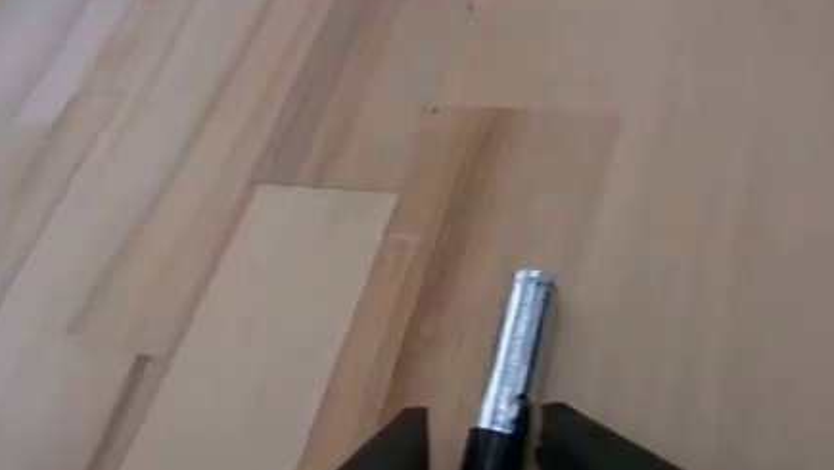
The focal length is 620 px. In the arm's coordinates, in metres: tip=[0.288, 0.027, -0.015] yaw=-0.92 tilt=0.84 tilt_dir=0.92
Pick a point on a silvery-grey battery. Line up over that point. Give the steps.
Silvery-grey battery: pixel (493, 455)
Going straight down, the gripper lands at: (481, 438)
Gap right in the image: about 0.002 m
Gap up in the image: about -0.003 m
Image right, in the arm's axes = (cos(yaw), sin(yaw)) = (cos(-0.92), sin(-0.92)) = (0.606, -0.796)
Image up, in the arm's axes = (-sin(yaw), cos(yaw)) = (0.796, 0.606)
Move = gap right * image right + gap up * image up = 0.002 * (0.606, -0.796) + (-0.003) * (0.796, 0.606) = (-0.001, -0.003) m
New position = tip + move = (0.288, 0.027) + (-0.001, -0.003) = (0.287, 0.024) m
Distance to move = sqrt((-0.001)^2 + (-0.003)^2) = 0.003 m
Already lined up (within 0.02 m)? 0.003 < 0.02, so yes
